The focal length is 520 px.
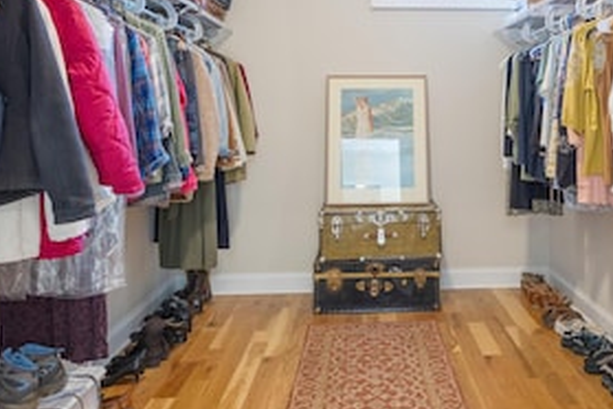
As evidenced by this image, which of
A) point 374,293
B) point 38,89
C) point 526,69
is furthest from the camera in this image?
point 374,293

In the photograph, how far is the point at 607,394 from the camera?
208cm

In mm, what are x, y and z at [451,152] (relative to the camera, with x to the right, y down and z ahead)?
(987, -360, 3357)

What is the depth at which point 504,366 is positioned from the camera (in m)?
2.39

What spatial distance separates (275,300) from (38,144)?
2386mm

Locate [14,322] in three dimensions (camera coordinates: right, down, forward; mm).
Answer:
(-964, 362, 2103)

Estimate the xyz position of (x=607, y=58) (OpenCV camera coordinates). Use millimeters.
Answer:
(1135, -545, 1739)

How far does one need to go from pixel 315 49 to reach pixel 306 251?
1.32 m

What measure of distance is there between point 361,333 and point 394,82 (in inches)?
60.4

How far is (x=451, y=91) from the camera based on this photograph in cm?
329

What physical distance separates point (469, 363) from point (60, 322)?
164 cm

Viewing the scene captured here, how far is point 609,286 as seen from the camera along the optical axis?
2.53 meters

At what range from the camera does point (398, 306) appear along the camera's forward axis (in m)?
3.13

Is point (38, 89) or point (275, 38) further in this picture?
point (275, 38)

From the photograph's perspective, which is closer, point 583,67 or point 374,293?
point 583,67

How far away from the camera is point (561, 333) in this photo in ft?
8.48

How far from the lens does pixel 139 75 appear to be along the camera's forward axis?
182 centimetres

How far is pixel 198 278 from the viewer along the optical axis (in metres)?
3.36

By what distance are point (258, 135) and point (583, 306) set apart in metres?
2.19

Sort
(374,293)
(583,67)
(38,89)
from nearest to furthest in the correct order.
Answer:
(38,89), (583,67), (374,293)

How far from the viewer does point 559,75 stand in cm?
202

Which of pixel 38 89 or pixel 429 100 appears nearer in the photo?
pixel 38 89

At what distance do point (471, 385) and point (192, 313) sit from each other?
159cm
